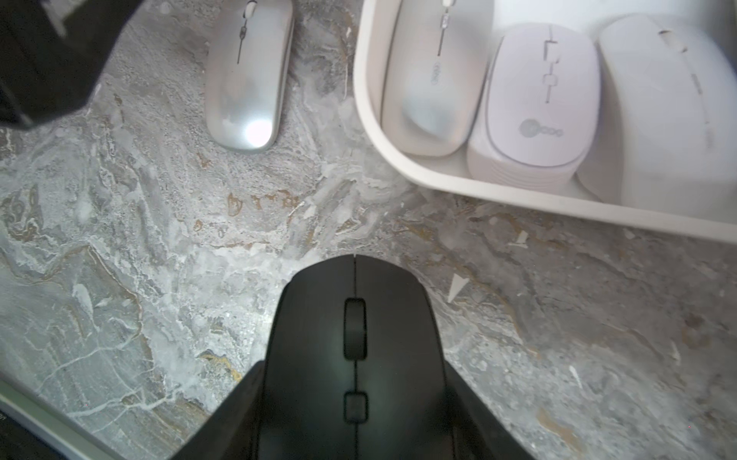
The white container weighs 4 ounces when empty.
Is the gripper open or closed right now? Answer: Closed around an object
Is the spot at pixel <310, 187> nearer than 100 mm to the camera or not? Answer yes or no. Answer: no
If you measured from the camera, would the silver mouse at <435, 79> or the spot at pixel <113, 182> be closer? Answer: Looks like the silver mouse at <435, 79>.
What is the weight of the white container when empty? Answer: 4 ounces
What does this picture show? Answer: A gripper holds a black computer mouse above a grey marbled surface, with a silver mouse lying nearby and a white container holding several more mice.
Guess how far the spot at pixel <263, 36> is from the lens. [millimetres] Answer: That's 173 mm.
